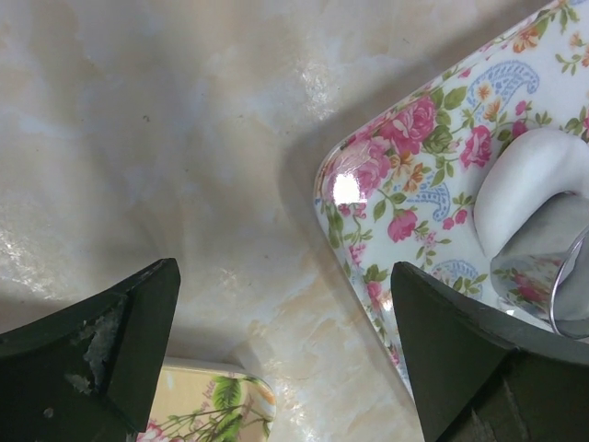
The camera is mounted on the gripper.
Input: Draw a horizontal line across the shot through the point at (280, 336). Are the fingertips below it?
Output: No
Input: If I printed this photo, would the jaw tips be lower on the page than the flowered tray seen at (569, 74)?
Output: Yes
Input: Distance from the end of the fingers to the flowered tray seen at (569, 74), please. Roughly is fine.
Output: Approx. 173 mm
